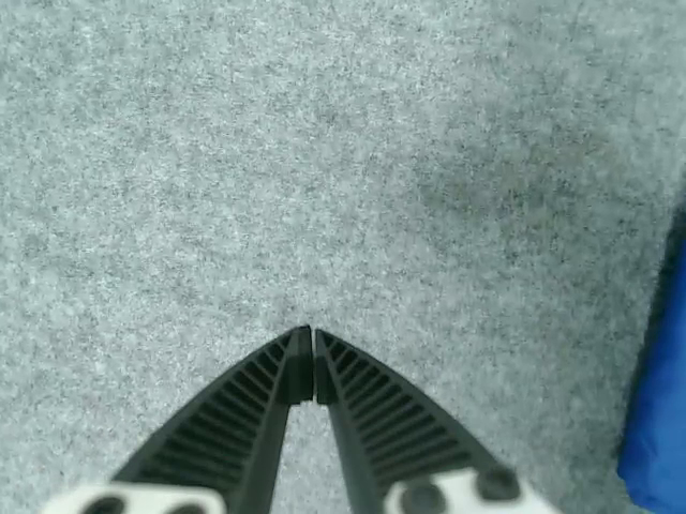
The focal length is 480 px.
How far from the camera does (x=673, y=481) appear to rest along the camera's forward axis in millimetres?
207

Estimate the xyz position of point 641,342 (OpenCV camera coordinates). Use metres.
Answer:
(0.144, 0.040, 0.234)

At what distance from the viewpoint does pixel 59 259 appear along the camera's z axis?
0.802ft

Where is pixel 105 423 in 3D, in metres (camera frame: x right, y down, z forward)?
(-0.119, 0.084, 0.246)

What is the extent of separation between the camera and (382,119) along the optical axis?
0.775 feet

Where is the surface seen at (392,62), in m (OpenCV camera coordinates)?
(0.025, -0.095, 0.235)

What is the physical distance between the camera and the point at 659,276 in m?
0.233

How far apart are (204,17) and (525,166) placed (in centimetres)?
17.3

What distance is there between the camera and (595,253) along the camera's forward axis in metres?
0.234

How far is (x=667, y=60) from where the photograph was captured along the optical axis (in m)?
0.229

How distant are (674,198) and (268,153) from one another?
196 millimetres

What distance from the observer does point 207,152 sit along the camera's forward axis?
0.241m

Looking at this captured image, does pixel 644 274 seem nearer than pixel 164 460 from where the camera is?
No

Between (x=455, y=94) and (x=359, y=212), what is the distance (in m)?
0.072

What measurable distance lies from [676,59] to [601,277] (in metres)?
0.110

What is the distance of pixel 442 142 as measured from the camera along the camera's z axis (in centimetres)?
23.4

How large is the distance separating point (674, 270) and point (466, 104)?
126 millimetres

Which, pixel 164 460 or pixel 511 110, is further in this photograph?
pixel 511 110

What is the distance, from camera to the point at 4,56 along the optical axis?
0.799ft

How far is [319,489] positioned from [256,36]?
0.742ft
